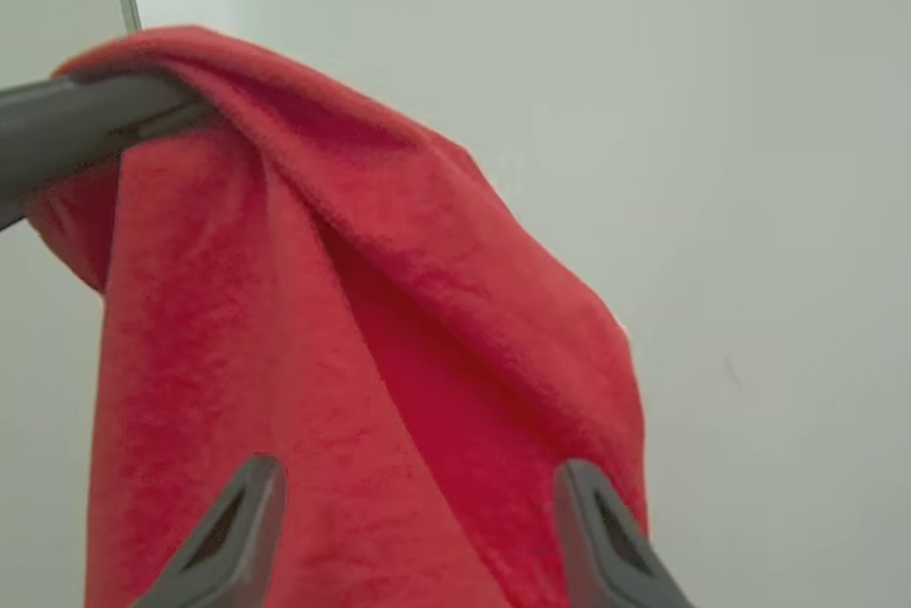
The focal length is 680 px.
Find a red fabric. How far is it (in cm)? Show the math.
Location: (353, 330)
Edge pixels: (94, 466), (636, 401)
Span in the image = √((636 - 94)² + (466 - 401)²) = 546 px
True span ≈ 11.2 cm
Depth = focal length × true span / span in the image = 680 × 11.2 / 546 = 13.9 cm
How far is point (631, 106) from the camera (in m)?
0.513
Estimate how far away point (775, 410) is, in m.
0.526
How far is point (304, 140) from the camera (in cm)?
13.4
